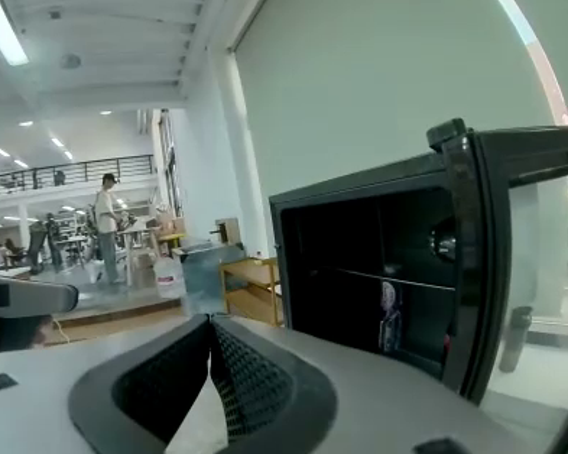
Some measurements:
Is the point at 255,74 at a shallower depth than the point at 310,164? (Y/N) N
Is the point at 169,87 at a shallower depth than the point at 291,70? (Y/N) N
How far is it from the point at 169,301 over to the point at 291,70? approx. 250 cm
I want to know how far the point at 169,301 is from the camera. approx. 218 cm
Let me know whether the point at 100,311 is farther from the camera than 100 cm. (Y/N) Y
What is the Euclidean distance between the point at 310,164 and the point at 201,166? approx. 153 cm
From the camera, how far is the point at 201,166? approx. 236 cm
What's the 3D distance the point at 169,87 to the point at 100,311? approx. 305 cm
